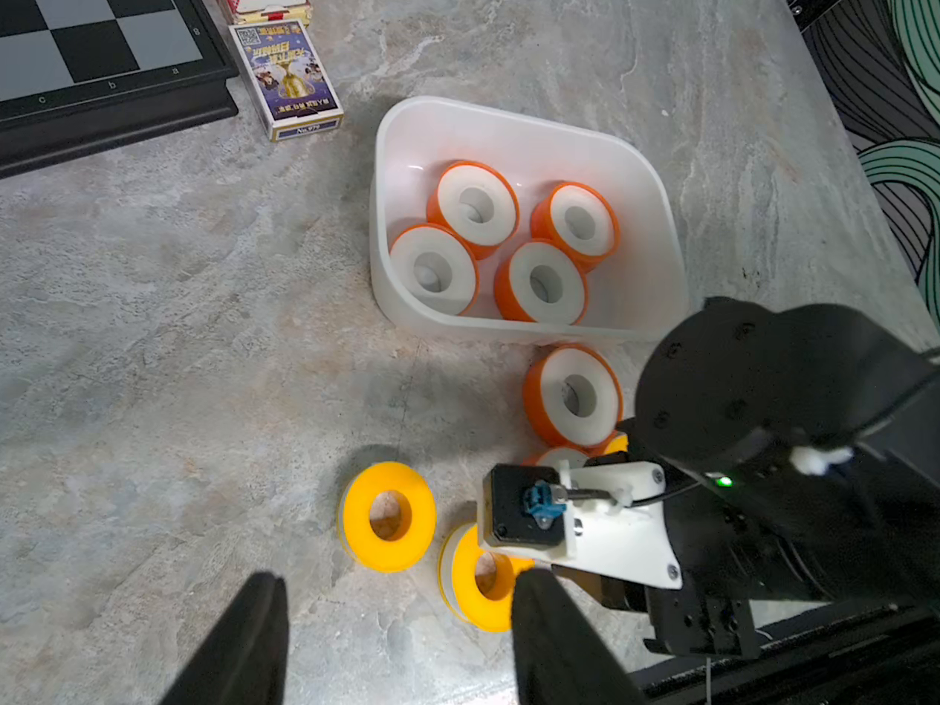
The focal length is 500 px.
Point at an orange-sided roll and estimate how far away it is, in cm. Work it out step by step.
Location: (472, 205)
Edge pixels: (440, 177), (510, 235)
Span in pixels = sqrt((510 - 440)^2 + (235 - 177)^2) = 91 px
True span ≈ 7.0 cm
Depth = focal length * true span / span in pixels = 500 * 7.0 / 91 = 38.5 cm
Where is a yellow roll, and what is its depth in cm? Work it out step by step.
Location: (388, 554)
Edge pixels: (341, 506), (435, 527)
Span in pixels = sqrt((435 - 341)^2 + (527 - 506)^2) = 96 px
True span ≈ 6.0 cm
Depth = focal length * true span / span in pixels = 500 * 6.0 / 96 = 31.2 cm
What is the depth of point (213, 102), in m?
0.367
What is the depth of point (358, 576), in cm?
31.0
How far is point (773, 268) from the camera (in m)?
0.510
